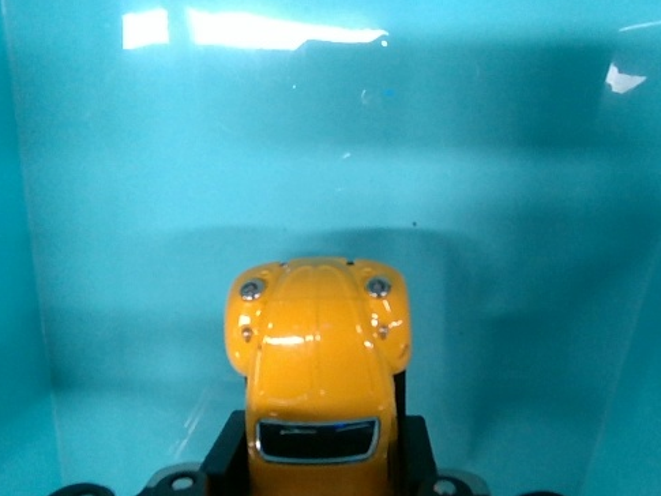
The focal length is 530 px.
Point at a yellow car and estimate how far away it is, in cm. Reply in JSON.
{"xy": [318, 327], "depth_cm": 12.7}
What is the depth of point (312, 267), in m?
0.141
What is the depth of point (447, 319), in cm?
19.4
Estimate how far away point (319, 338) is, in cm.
12.6
